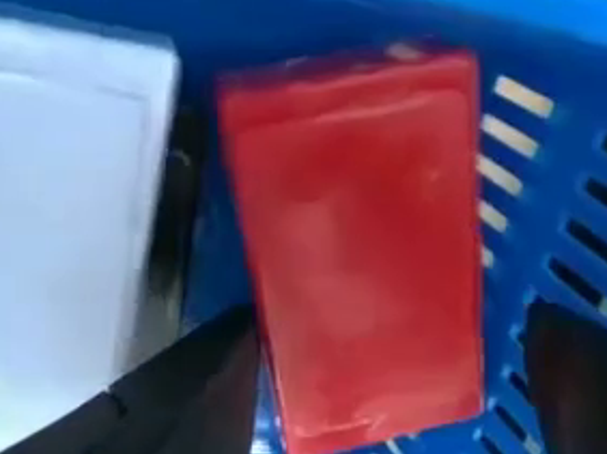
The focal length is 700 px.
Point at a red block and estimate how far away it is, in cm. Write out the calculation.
Pixel: (354, 231)
Edge pixels: (250, 271), (481, 223)
Size in pixels = sqrt((481 - 250)**2 + (271 - 223)**2) = 236 px
Actual size ~ 3.5 cm
Depth = focal length * actual size / size in pixels = 700 * 3.5 / 236 = 10.4 cm
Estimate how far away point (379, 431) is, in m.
0.113
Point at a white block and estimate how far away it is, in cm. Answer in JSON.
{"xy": [1, 231], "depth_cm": 9.6}
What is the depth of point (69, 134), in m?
0.092
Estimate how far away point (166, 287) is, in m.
0.124
